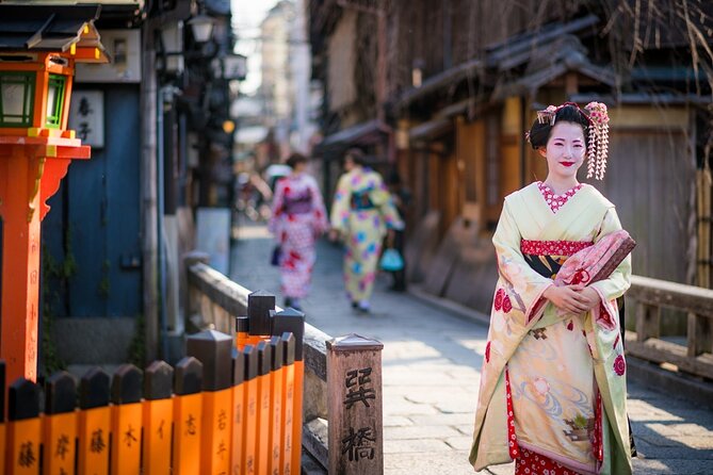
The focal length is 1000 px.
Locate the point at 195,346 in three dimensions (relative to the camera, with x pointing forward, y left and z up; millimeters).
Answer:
(4297, 693, -470)

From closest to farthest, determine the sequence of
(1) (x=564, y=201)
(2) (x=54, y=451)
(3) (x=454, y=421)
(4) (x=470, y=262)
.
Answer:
(2) (x=54, y=451)
(1) (x=564, y=201)
(3) (x=454, y=421)
(4) (x=470, y=262)

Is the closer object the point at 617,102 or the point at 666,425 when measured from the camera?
the point at 666,425

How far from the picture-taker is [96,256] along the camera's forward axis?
10.2 m

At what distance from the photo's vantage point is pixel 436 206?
795 inches

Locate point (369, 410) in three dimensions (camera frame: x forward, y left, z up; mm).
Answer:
(5250, -67, -911)

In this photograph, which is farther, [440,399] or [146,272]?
[146,272]

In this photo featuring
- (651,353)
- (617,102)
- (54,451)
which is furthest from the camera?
(617,102)

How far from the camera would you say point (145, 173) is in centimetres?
1006

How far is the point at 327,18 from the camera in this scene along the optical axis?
107ft

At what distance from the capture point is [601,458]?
5004mm

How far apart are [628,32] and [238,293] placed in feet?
20.0

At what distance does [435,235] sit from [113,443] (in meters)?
15.5

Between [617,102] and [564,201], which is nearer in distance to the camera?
[564,201]

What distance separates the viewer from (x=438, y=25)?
66.1 ft

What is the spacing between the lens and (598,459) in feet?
16.5

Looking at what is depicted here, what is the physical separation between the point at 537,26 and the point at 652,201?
2.83m

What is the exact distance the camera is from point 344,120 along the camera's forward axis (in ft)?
109

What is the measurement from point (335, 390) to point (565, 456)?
3.99ft

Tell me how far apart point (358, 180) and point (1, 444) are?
1110cm

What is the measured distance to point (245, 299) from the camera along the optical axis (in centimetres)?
814

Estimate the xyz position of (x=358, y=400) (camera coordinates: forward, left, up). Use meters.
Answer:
(5.23, -0.01, -0.86)

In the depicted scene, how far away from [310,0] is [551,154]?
26.5 m
